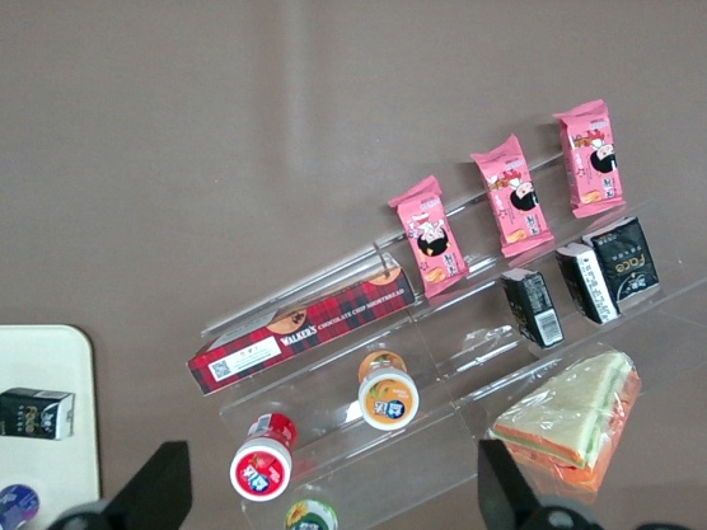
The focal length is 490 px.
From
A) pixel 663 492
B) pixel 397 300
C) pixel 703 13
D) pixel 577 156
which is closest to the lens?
pixel 397 300

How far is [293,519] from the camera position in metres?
0.45

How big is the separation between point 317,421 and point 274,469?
14.7 centimetres

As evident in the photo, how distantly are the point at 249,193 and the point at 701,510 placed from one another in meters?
0.72

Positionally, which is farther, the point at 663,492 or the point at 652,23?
the point at 663,492

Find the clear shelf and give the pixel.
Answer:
(669, 333)

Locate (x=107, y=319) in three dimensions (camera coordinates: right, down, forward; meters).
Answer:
(-0.300, 0.067, 0.604)

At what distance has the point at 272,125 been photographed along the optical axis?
0.59 m

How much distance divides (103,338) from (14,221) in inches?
6.82

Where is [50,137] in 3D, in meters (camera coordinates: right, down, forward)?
(-0.357, -0.150, 0.587)

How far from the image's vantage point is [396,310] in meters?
0.49

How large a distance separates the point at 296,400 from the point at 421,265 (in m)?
0.22

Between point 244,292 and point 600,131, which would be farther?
point 244,292

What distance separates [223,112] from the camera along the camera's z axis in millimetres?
585

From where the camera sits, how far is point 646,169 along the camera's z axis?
58.9 cm

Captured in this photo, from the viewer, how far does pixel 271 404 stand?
0.58m

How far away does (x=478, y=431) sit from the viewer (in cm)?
60.7

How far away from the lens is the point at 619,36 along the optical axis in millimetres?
576
